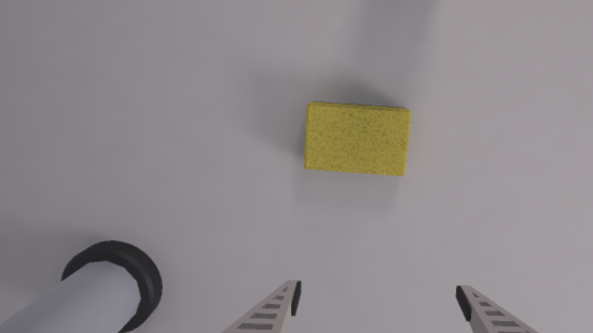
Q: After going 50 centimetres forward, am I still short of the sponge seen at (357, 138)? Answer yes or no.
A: No
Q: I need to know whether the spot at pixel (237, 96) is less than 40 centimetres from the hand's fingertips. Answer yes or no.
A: Yes
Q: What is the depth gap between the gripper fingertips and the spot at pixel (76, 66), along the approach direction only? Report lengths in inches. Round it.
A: 9 inches
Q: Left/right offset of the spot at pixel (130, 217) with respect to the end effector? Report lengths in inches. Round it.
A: Left 9 inches
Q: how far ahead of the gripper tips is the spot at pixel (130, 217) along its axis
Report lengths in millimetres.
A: 235 millimetres
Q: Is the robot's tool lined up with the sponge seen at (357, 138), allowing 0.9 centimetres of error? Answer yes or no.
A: No
